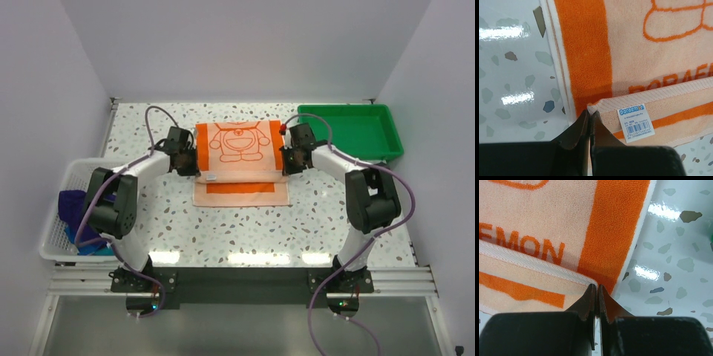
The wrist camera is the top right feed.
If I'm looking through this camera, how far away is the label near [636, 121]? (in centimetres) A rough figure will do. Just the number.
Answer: 16
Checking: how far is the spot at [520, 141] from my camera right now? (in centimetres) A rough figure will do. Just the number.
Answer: 17
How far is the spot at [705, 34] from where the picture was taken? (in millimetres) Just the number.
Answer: 183
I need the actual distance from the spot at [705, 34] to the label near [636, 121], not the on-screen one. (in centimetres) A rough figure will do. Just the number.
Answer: 15
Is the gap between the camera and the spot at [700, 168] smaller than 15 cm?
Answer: No
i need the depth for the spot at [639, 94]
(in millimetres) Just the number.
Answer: 162
